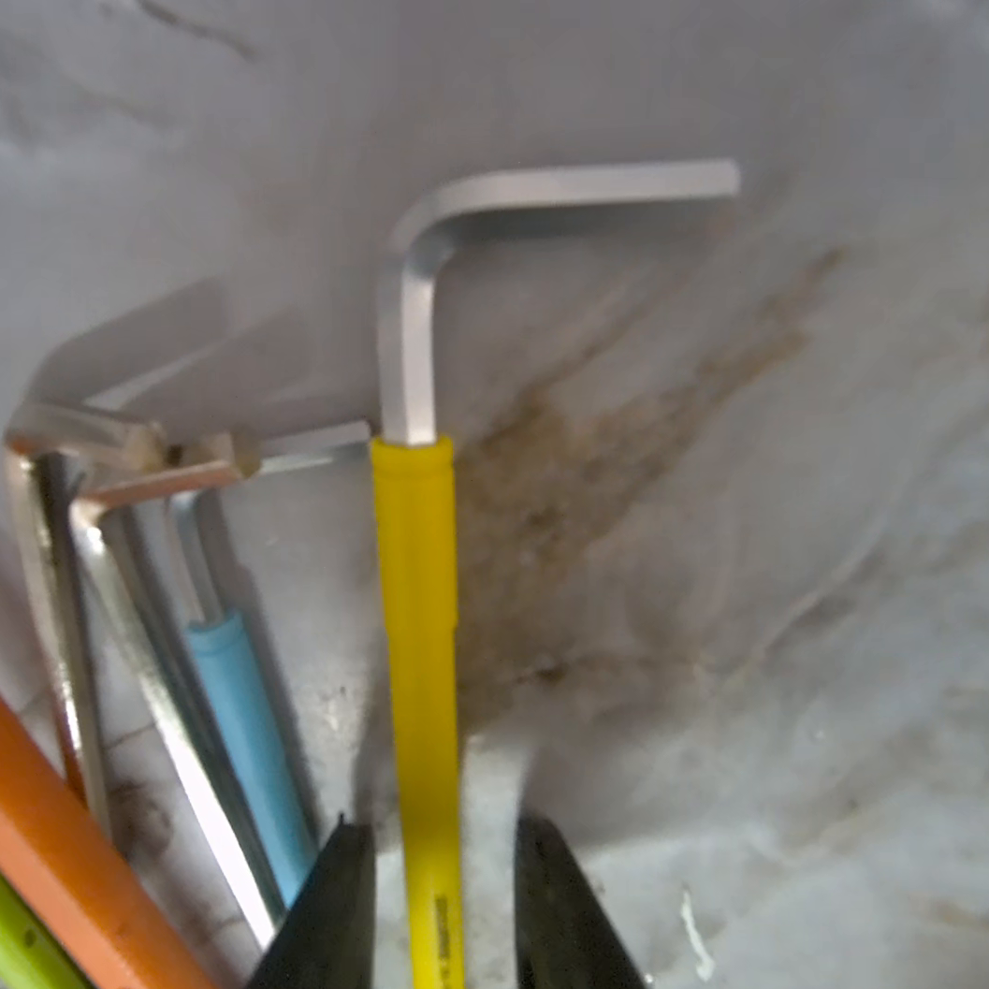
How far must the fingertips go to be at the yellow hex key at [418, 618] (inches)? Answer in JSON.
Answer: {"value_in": 1.6}
